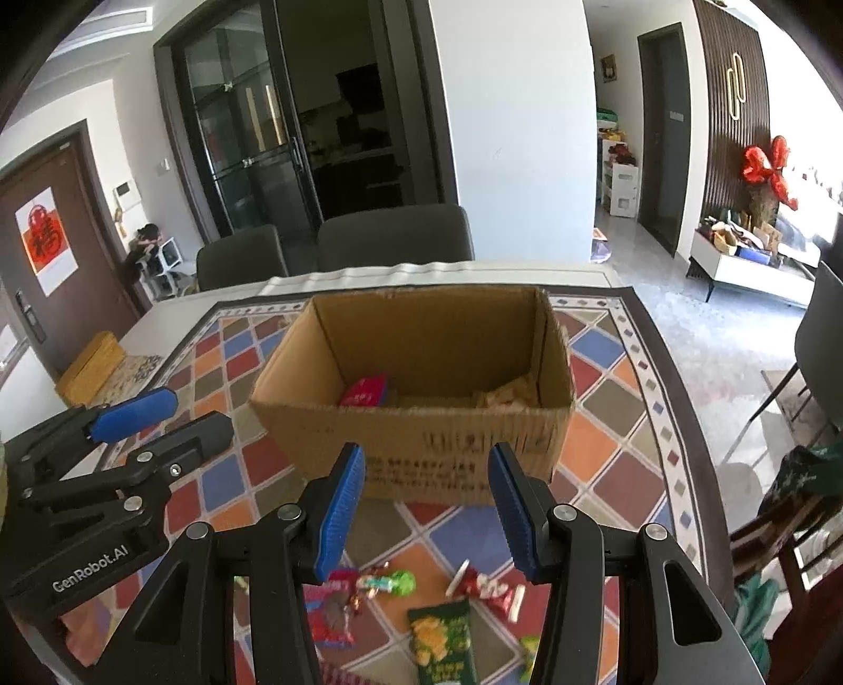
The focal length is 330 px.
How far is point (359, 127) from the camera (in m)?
2.760
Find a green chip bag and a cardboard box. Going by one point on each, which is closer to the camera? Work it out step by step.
Green chip bag: at (434, 641), depth ~ 18.7 cm
Cardboard box: at (452, 343), depth ~ 32.8 cm
Depths: 18.7 < 32.8
Answer: green chip bag
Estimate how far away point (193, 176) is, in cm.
130.2
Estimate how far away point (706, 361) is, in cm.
123.7
